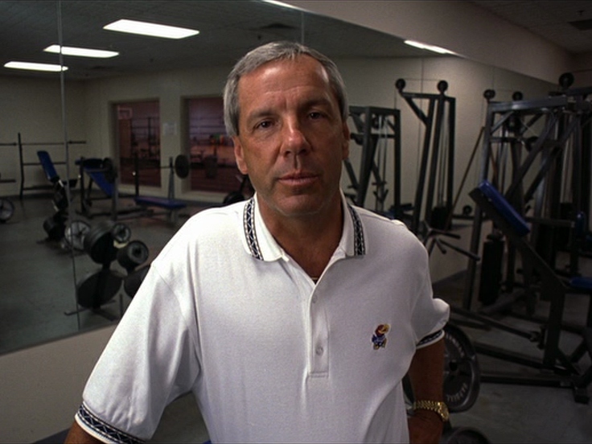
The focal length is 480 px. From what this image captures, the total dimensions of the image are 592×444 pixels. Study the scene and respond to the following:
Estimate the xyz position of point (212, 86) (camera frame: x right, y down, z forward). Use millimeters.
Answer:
(-542, -881, 3080)

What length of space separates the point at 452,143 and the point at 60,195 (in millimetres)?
3290

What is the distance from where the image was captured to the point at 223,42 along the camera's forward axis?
300 centimetres

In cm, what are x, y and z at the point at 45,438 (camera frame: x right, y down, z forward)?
(-113, 98, 211)

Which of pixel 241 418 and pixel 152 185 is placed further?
pixel 152 185

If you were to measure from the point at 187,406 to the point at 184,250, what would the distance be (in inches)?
80.8

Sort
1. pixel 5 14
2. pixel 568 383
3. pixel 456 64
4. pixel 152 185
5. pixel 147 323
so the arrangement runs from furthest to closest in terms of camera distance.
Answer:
1. pixel 456 64
2. pixel 152 185
3. pixel 568 383
4. pixel 5 14
5. pixel 147 323

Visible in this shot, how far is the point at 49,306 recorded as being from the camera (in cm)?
287

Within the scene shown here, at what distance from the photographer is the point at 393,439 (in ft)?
2.72

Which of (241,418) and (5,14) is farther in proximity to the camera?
(5,14)

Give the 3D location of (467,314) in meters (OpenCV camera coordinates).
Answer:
(1.23, 0.66, 3.46)

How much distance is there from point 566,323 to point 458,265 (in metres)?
1.57

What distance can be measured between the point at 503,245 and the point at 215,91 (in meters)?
2.65

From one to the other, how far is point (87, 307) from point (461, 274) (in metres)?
3.73

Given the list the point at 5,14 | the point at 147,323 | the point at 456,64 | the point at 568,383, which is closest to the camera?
the point at 147,323

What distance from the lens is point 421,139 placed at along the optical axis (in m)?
4.70

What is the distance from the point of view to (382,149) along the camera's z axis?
478 centimetres

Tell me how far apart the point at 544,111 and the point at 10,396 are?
385cm

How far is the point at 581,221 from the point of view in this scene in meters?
4.60

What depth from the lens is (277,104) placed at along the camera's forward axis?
2.39ft

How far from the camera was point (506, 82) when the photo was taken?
527 centimetres

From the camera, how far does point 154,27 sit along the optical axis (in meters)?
2.70
